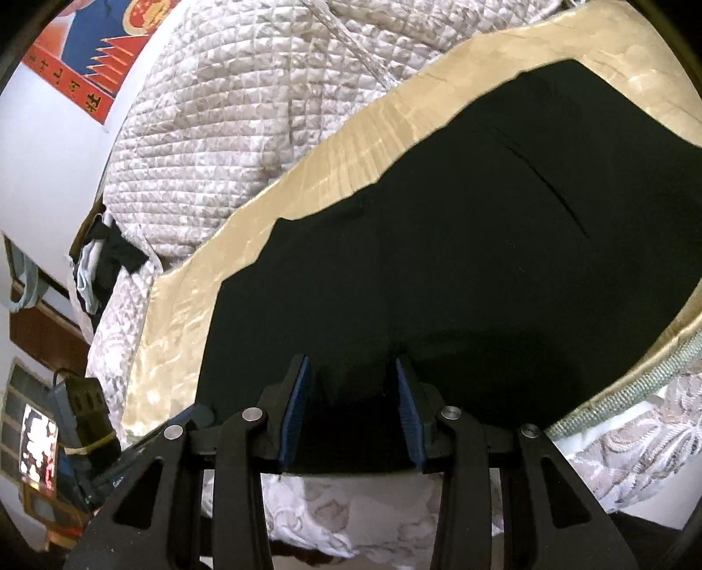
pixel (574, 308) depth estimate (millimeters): 72
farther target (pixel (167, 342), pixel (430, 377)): pixel (167, 342)
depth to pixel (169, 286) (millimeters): 615
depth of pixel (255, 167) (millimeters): 500
